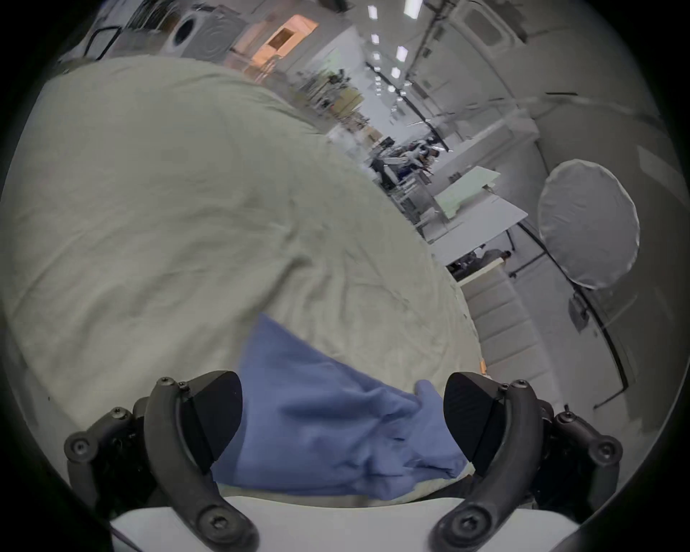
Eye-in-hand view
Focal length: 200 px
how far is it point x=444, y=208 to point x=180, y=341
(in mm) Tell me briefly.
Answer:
The distance from point x=444, y=208 to point x=180, y=341 is 4291 mm.
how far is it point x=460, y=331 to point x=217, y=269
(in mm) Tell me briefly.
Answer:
The distance from point x=460, y=331 to point x=217, y=269 is 888 mm.
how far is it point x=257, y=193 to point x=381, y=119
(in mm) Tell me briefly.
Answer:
The distance from point x=257, y=193 to point x=381, y=119 is 7624 mm.
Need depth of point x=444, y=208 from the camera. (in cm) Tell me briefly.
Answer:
Point x=444, y=208 has a depth from the camera of 360.2 cm.
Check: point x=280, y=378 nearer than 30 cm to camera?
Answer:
Yes.
